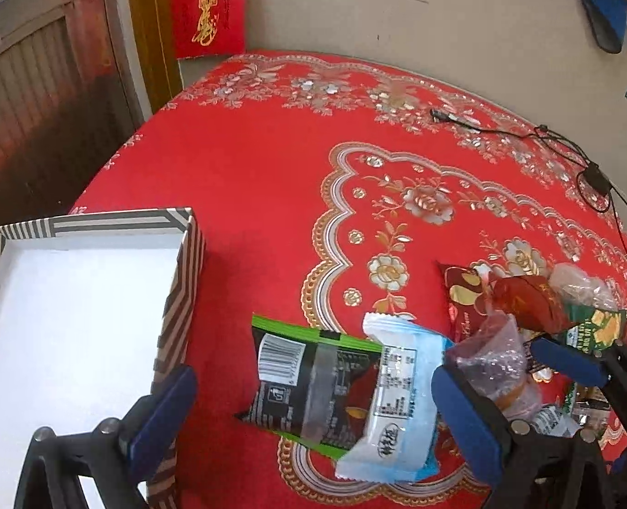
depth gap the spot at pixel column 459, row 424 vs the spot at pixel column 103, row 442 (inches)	1.0
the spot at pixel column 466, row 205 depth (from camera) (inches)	8.8
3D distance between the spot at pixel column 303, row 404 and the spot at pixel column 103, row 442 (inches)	3.1
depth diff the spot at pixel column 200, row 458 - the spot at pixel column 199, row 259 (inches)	-2.0
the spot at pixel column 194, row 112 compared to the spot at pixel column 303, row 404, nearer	spot at pixel column 303, row 404
